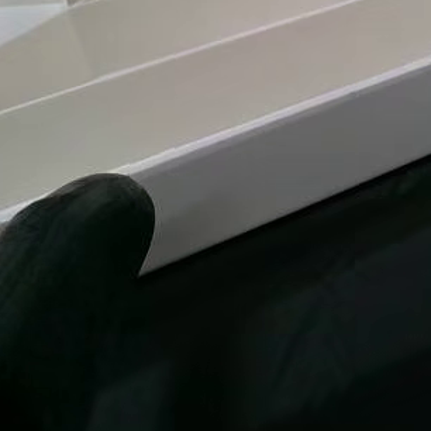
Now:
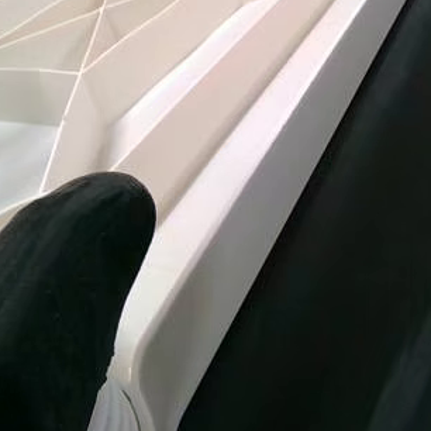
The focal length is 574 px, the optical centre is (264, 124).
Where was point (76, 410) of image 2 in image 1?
on the gripper
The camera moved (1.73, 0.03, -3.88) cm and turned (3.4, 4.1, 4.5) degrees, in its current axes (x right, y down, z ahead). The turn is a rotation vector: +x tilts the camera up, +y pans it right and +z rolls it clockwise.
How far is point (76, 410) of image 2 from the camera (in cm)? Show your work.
In image 1: it moves with the camera, so can't triangulate
Depth ≈ 7.0 cm
